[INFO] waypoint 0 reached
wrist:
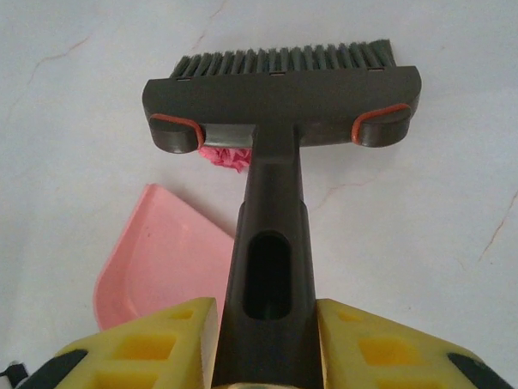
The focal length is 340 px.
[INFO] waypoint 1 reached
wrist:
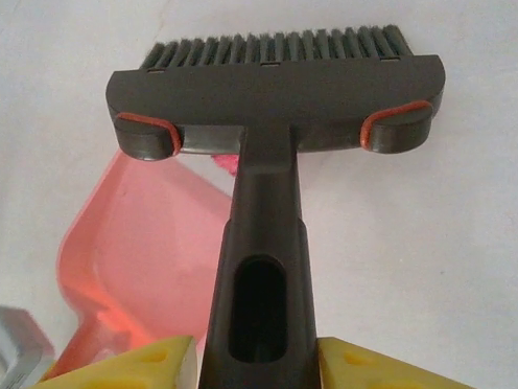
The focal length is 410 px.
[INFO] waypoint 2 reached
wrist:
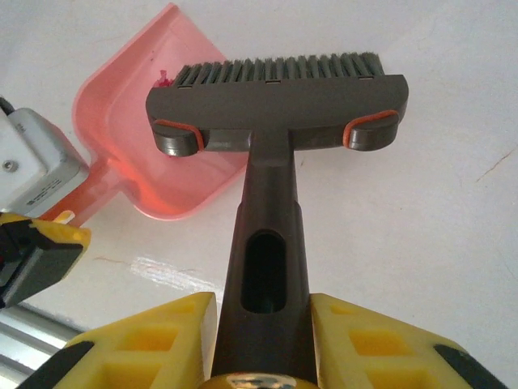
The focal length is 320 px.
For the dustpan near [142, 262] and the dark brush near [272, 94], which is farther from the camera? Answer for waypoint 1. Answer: The dustpan sits farther back.
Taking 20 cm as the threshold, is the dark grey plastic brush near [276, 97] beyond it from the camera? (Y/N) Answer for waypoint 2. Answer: N
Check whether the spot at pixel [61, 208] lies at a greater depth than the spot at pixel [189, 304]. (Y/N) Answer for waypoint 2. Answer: Y
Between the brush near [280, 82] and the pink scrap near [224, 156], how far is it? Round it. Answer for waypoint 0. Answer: Around 9 cm, point to point.
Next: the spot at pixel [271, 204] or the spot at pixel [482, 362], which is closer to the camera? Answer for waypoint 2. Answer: The spot at pixel [271, 204], by the look of it.
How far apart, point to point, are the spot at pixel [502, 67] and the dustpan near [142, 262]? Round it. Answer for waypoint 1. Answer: approx 26 cm
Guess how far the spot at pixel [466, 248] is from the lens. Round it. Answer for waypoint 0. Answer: Approximately 21 cm.
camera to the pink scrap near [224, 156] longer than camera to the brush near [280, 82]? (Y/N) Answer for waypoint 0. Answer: Y
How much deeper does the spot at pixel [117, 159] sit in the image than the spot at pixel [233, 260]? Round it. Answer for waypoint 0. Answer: 21 cm behind.
